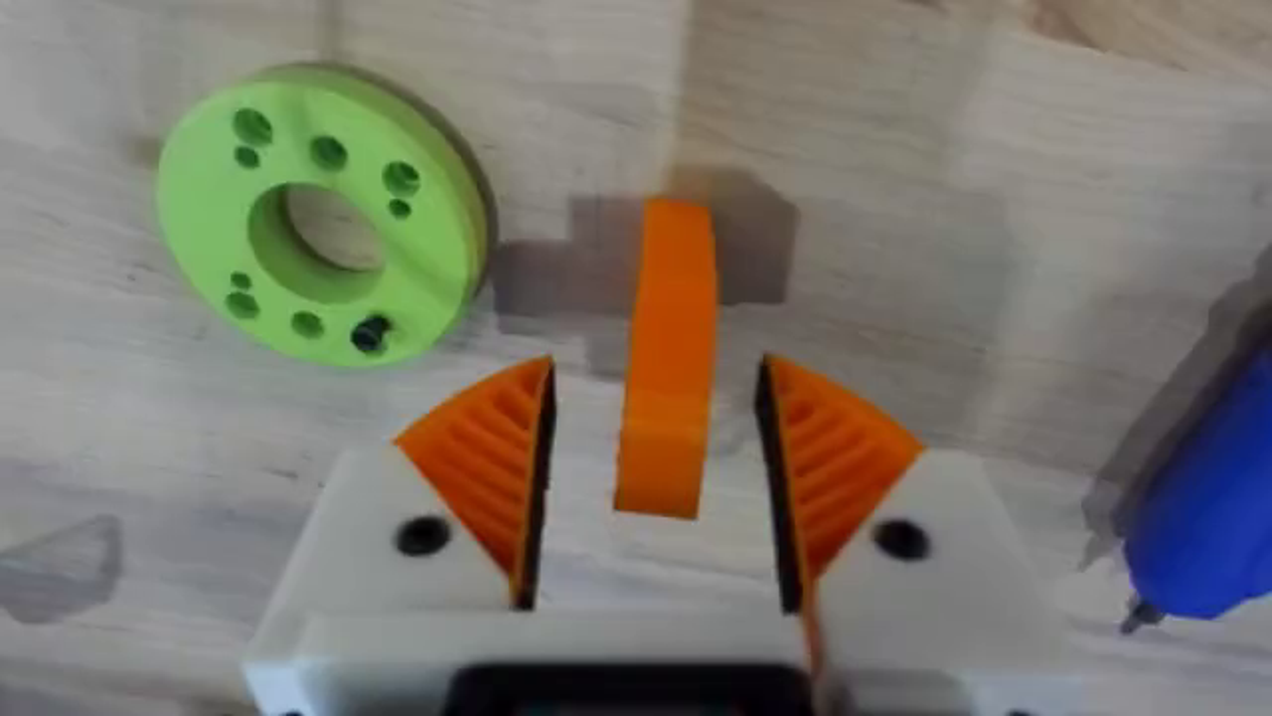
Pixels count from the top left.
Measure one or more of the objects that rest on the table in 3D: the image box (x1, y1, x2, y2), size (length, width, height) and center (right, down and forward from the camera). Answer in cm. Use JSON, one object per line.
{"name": "orange rectangular block", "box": [614, 199, 717, 519], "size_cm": [4.3, 1.9, 8.6], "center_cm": [0.8, -0.8, 18.9]}
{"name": "green ring with holes", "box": [157, 66, 487, 366], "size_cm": [8.6, 8.4, 2.5], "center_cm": [-8.7, -3.9, 21.0]}

